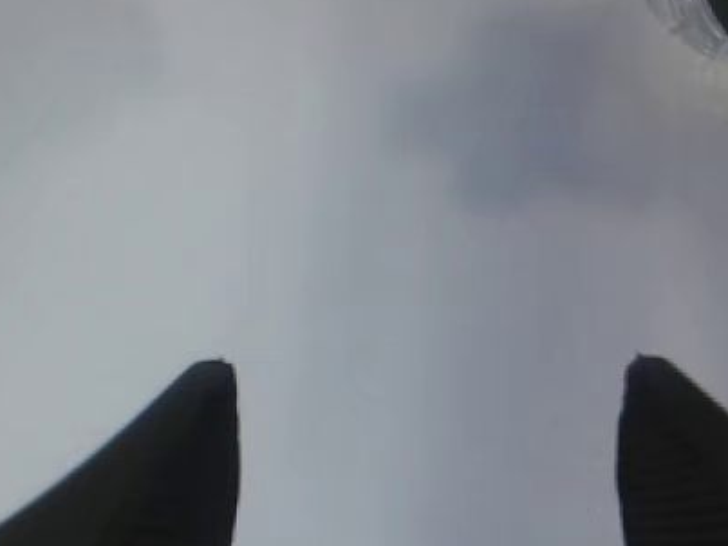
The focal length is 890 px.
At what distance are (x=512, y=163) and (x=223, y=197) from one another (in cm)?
9.2

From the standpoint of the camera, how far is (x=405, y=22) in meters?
0.275

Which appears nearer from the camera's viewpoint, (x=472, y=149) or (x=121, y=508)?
(x=121, y=508)

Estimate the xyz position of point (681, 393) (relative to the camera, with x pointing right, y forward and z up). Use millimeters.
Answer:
(38, 106, -14)

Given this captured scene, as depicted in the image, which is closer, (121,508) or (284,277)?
(121,508)

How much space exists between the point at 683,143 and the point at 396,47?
10.1 centimetres

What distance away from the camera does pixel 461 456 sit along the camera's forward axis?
28.9 centimetres

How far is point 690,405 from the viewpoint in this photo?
0.103 meters

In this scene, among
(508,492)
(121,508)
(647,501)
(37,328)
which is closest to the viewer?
(121,508)

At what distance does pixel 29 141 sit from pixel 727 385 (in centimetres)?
23.5

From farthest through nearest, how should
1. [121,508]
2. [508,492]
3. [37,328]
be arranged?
[508,492]
[37,328]
[121,508]

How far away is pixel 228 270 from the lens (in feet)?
0.903

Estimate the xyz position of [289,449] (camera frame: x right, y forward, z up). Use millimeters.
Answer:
(-22, 282, -54)

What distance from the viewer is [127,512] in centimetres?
8.5

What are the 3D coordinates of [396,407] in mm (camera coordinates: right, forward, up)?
(10, 285, -42)

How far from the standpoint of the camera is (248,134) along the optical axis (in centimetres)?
27.2

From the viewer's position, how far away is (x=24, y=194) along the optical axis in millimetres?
267

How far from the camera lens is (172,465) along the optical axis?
0.094m

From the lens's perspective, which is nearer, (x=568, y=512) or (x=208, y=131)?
(x=208, y=131)

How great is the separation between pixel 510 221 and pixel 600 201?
0.031 m

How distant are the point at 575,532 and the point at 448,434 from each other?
5.3cm

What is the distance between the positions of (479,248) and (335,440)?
2.95 inches

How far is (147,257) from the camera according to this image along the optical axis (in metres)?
0.272
